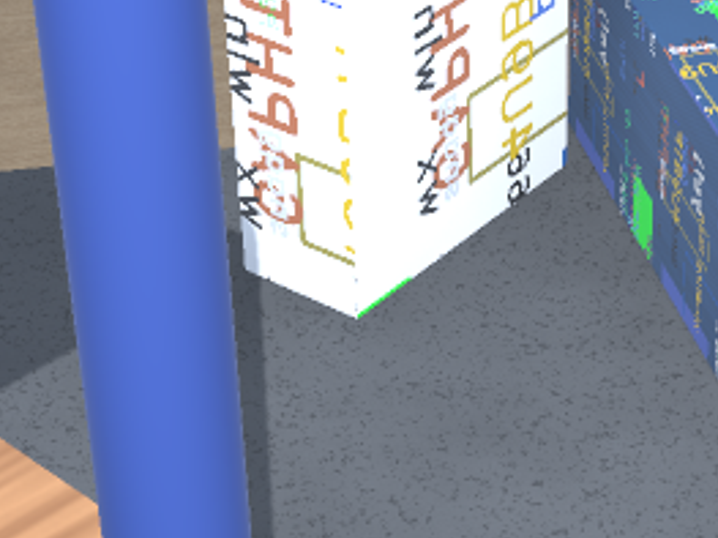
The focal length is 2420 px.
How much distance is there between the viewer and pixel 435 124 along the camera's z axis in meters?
0.596

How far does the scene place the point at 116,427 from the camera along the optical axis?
0.274m

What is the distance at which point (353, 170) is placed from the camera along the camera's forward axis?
22.62 inches

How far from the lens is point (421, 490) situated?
0.543 m

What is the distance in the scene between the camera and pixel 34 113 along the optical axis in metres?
2.271

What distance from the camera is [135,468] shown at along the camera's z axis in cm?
27.6

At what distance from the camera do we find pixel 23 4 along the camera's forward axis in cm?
245.1
